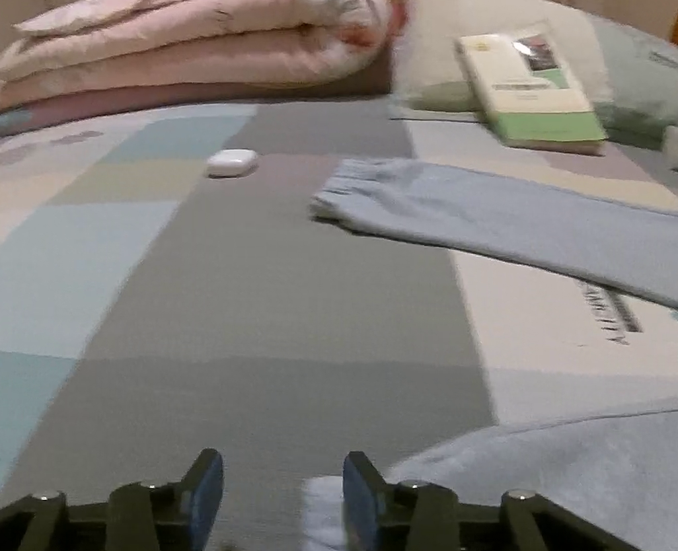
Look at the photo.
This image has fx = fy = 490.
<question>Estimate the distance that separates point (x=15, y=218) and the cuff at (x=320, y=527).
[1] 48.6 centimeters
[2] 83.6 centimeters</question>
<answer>[1]</answer>
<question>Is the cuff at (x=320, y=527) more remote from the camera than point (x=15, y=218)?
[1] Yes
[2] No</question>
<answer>[2]</answer>
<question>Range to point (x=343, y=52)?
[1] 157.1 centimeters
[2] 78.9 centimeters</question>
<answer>[2]</answer>
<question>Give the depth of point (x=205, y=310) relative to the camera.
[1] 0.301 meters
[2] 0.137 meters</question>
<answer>[1]</answer>
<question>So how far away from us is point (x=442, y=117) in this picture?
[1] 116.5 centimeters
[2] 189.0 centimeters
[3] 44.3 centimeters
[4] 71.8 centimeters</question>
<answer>[4]</answer>
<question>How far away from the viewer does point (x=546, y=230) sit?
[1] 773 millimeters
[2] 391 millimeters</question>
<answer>[2]</answer>
